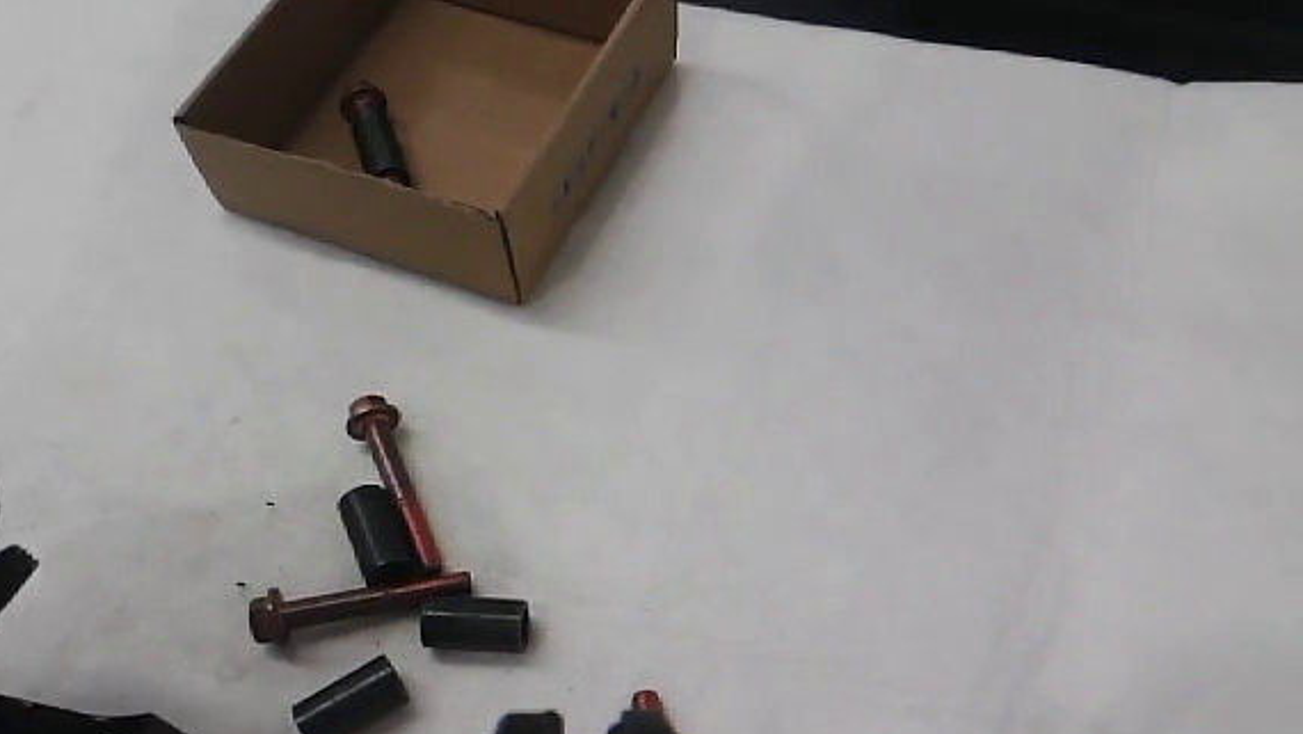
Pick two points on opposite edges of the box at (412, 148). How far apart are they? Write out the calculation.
Actual size: about 17.9 cm
Endpoints: (188, 148), (620, 148)
Size in pixels = 620 - 188 = 432 px
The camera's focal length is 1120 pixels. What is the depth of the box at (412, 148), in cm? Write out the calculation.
Depth = focal length * actual size / size in pixels = 1120 * 17.9 / 432 = 46.4 cm
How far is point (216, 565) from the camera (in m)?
0.412
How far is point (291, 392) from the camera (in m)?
0.447
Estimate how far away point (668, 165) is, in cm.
48.3
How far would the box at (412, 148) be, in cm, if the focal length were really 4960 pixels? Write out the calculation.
Depth = focal length * actual size / size in pixels = 4960 * 17.9 / 432 = 205.5 cm
